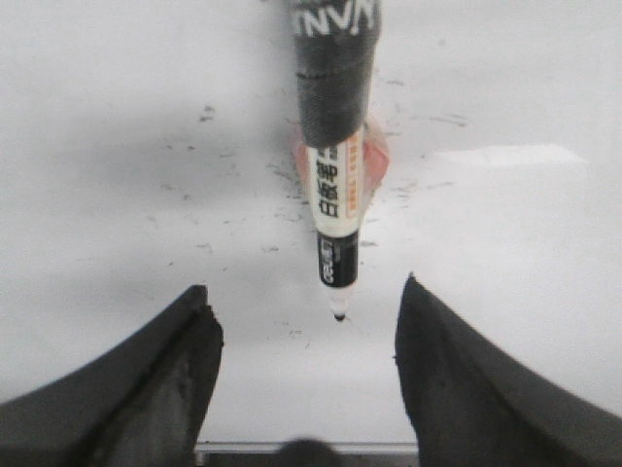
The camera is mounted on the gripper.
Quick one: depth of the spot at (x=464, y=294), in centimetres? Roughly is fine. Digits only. 22
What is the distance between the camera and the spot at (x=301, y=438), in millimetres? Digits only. 344
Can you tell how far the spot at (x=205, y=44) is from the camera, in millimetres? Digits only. 139
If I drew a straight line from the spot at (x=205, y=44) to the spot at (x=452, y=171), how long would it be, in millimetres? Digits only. 92
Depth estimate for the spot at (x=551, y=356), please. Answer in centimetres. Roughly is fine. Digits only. 25
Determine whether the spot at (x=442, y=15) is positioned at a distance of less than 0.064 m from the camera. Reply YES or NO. NO
